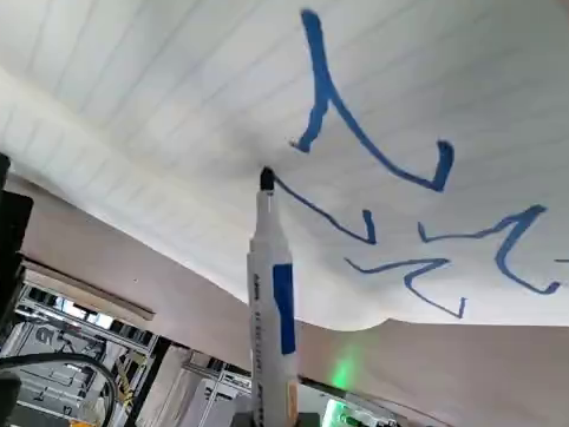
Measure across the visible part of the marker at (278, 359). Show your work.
Real size ≈ 1.3 cm
Edges: (253, 360), (295, 359)
Apparent size = √((295 - 253)² + (360 - 359)²) = 42 px
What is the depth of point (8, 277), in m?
0.294
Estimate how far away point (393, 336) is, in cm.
33.1
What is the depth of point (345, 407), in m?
0.868
